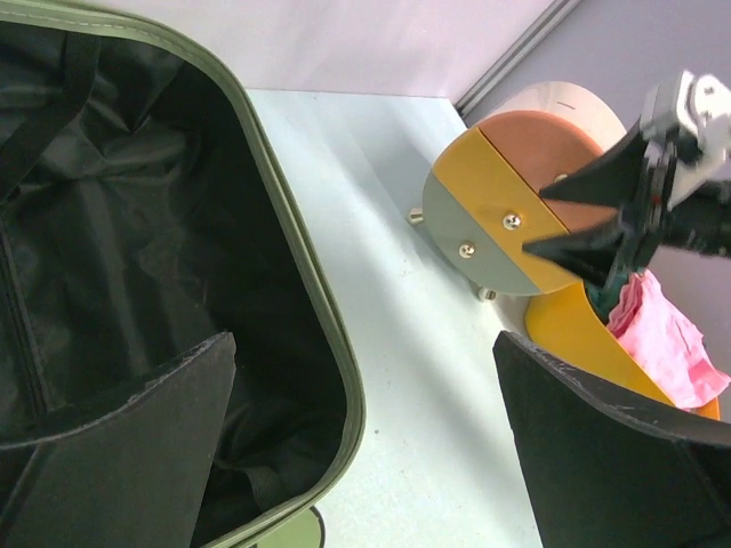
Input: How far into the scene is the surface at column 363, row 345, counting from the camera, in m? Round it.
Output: The surface at column 363, row 345 sits about 0.50 m away.
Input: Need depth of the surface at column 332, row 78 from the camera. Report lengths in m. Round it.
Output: Roughly 0.65 m from the viewpoint.
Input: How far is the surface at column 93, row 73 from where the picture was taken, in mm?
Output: About 371 mm.
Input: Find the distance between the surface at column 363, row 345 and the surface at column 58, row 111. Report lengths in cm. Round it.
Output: Looks like 36 cm.
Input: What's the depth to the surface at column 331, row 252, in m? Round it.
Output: Around 0.54 m.
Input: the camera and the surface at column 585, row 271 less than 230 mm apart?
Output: no
